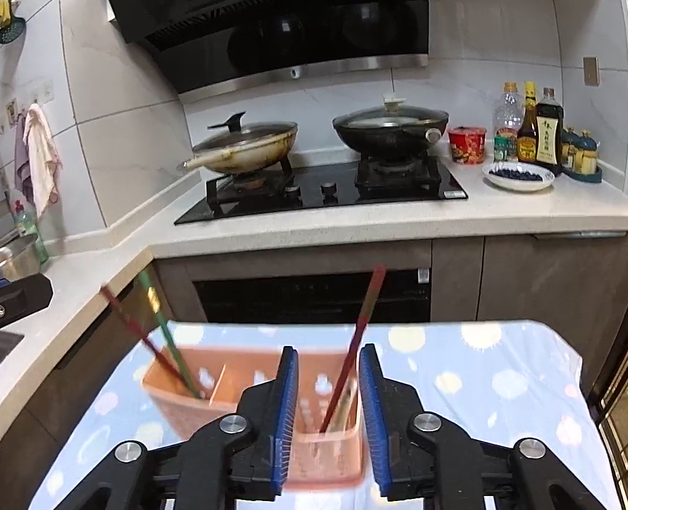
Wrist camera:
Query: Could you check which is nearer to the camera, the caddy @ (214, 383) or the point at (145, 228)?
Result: The caddy @ (214, 383).
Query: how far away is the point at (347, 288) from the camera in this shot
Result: Roughly 80.2 centimeters.
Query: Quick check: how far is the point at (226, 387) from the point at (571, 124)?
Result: Roughly 133.5 centimeters.
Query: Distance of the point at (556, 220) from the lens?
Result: Roughly 61.7 centimeters.
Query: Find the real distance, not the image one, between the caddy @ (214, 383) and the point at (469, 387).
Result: Roughly 29.6 centimeters.
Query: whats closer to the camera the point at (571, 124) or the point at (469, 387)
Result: The point at (469, 387).
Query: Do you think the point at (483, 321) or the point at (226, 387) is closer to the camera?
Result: The point at (226, 387).
